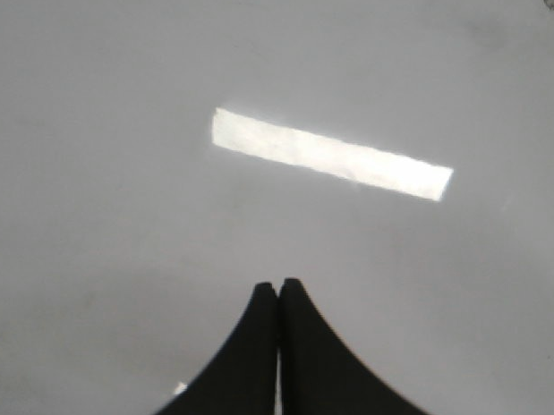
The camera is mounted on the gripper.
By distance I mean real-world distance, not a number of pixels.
the spot at pixel (35,308) to the spot at pixel (391,127) straight line	7.5 in.
viewer distance to the spot at pixel (449,86)	9.4 in.
the spot at pixel (35,308) observed depth	7.6 in.
